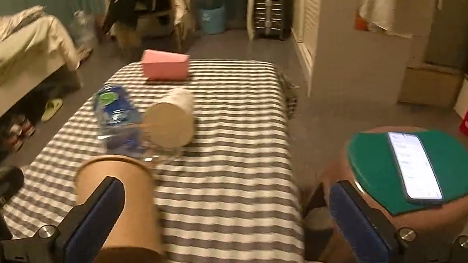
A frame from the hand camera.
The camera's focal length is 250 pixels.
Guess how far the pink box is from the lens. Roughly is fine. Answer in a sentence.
From where the picture was taken, the pink box is about 50 cm away.
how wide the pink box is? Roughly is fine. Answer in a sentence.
The pink box is approximately 6 cm in width.
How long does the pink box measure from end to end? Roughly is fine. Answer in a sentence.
The length of the pink box is about 10 cm.
